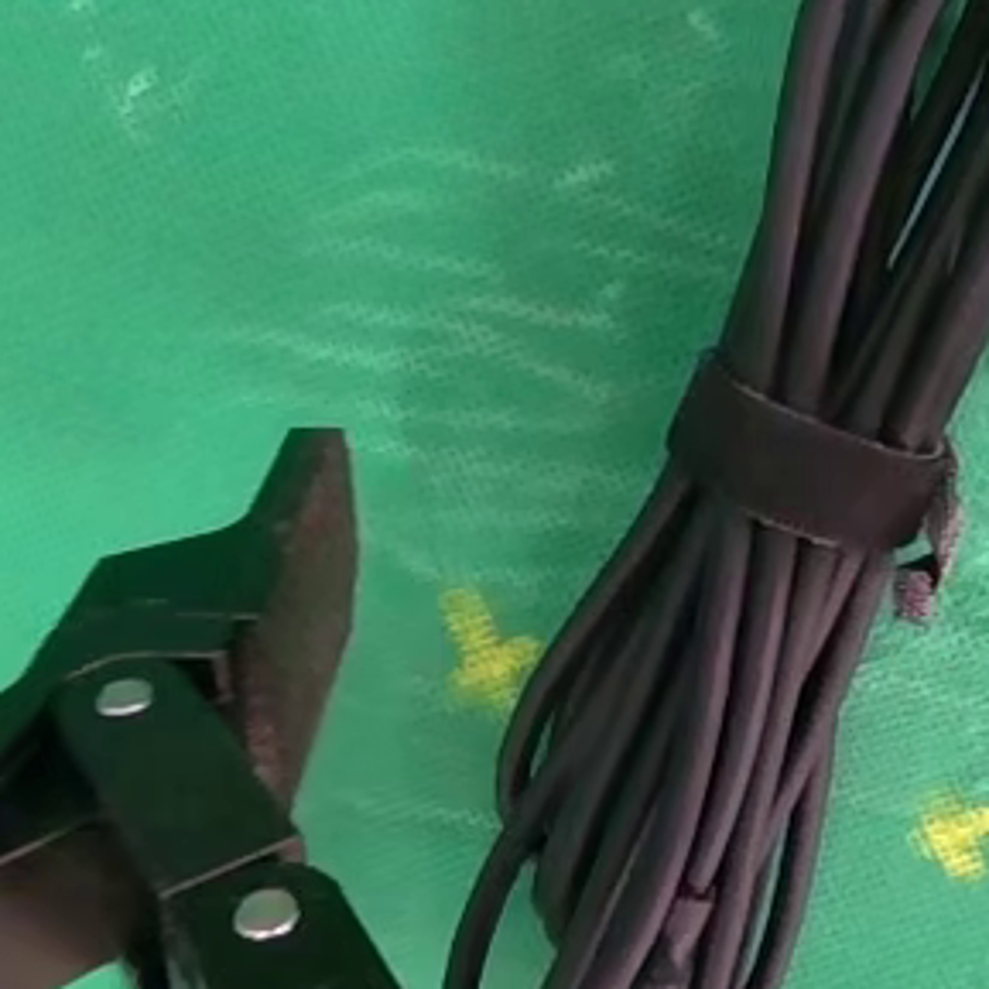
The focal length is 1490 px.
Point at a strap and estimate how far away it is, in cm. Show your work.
Pixel: (809, 467)
Edges: (678, 408), (938, 523)
Span in pixels = √((938 - 678)² + (523 - 408)²) = 284 px
Actual span ≈ 2.9 cm
Distance from the camera = focal length · actual span / span in pixels = 1490 · 2.9 / 284 = 15.2 cm
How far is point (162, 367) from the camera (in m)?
0.17
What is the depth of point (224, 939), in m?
0.09
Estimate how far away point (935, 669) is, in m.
0.18
